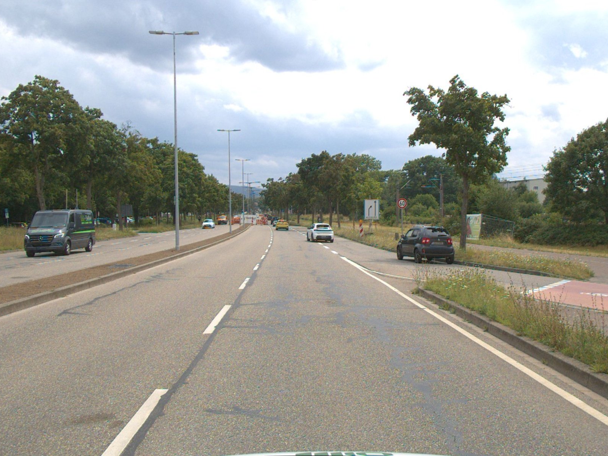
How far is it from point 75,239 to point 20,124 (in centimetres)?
1720

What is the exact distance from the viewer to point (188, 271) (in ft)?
62.5

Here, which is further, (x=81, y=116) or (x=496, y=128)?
(x=81, y=116)

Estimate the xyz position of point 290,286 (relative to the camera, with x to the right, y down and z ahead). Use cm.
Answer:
(-34, 137, 1507)

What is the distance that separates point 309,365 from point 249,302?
5370mm

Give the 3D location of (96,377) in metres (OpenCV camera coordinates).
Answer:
(-2.04, 1.41, 6.09)

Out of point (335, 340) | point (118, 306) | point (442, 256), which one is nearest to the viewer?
point (335, 340)

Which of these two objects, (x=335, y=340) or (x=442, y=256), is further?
(x=442, y=256)

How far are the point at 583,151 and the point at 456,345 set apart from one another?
5567 centimetres

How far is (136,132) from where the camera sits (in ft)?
225

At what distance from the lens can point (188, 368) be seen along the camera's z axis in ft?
21.3

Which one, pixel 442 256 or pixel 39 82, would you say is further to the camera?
pixel 39 82

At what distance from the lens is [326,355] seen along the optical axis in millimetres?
7223

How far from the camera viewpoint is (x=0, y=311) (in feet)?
32.0

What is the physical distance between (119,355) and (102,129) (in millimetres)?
53421

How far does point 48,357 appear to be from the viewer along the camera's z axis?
7.05m

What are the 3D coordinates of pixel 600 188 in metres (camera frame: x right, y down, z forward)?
(30.35, -3.84, 62.40)

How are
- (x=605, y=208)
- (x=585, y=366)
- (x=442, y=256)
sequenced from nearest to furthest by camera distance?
(x=585, y=366), (x=442, y=256), (x=605, y=208)

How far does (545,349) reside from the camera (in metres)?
7.20

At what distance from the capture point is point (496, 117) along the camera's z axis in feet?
94.1

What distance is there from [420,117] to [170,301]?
1950 cm

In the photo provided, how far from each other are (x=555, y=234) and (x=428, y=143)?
3330 cm

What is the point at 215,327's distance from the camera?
9045 millimetres
